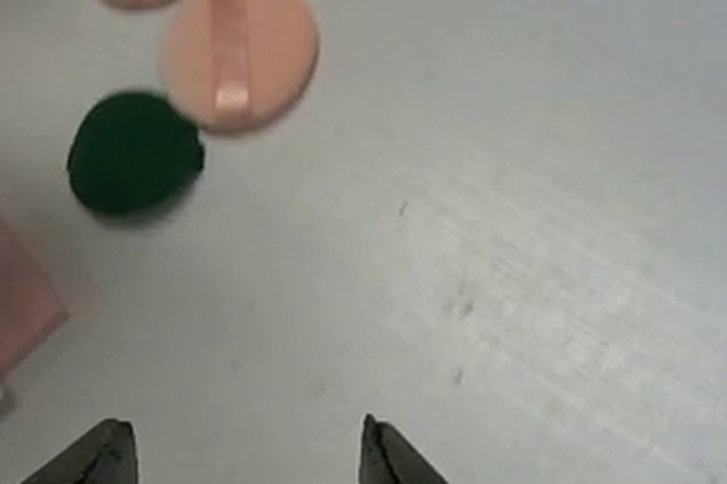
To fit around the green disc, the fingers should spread 4.7cm.
